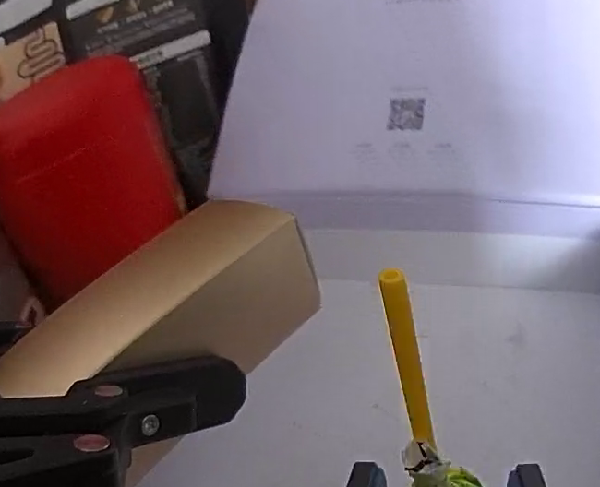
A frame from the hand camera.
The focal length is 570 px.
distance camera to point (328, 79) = 311 mm
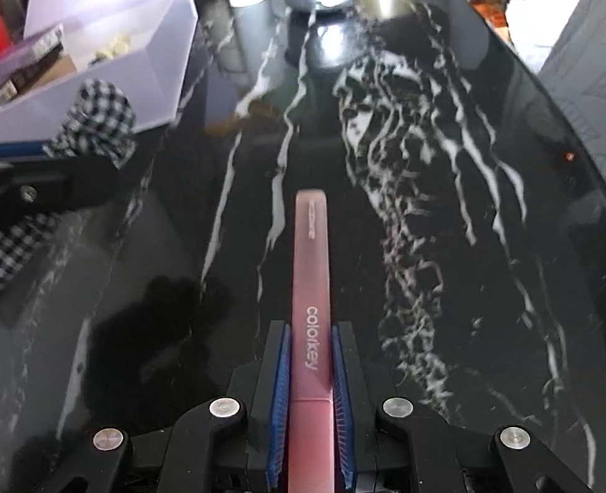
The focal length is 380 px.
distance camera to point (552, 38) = 1349 mm
